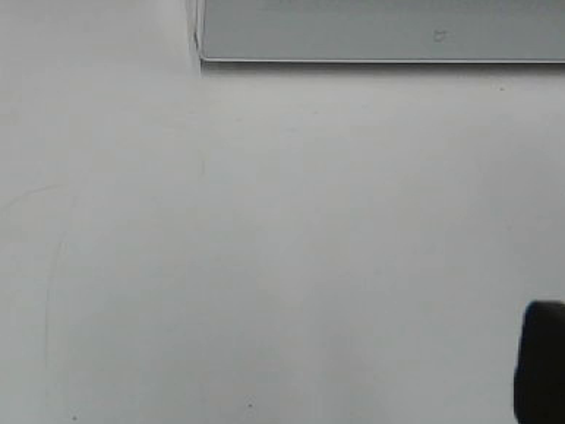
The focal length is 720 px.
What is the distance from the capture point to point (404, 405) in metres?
0.39

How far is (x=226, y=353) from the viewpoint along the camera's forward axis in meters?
0.39

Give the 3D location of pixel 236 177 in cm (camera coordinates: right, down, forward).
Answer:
(-3.0, -2.3, 47.3)

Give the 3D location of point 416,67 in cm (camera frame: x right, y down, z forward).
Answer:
(10.3, -11.2, 56.7)

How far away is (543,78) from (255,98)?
0.23 meters

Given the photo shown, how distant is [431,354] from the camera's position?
1.342 ft

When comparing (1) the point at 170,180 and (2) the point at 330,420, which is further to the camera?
(1) the point at 170,180

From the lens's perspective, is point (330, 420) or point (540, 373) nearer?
point (540, 373)

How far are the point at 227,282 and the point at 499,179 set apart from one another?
0.21 metres

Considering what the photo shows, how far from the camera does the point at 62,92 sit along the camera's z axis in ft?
1.65

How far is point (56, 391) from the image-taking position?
365mm

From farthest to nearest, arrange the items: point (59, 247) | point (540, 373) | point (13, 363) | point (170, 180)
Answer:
1. point (170, 180)
2. point (59, 247)
3. point (13, 363)
4. point (540, 373)

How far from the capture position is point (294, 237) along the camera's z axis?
44.8 centimetres

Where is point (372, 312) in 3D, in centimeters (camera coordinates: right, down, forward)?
(5.1, 5.8, 42.1)

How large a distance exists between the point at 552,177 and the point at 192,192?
0.24m

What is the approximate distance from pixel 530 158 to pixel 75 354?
0.33m

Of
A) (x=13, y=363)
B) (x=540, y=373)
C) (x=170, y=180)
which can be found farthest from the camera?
(x=170, y=180)

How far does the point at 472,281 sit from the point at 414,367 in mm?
73

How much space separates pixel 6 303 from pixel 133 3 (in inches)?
11.49

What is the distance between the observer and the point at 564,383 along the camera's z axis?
4.38 inches

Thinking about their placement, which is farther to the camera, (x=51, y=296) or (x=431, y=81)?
(x=431, y=81)

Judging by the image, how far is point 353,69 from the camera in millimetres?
559

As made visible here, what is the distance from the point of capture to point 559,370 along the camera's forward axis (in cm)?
11.2
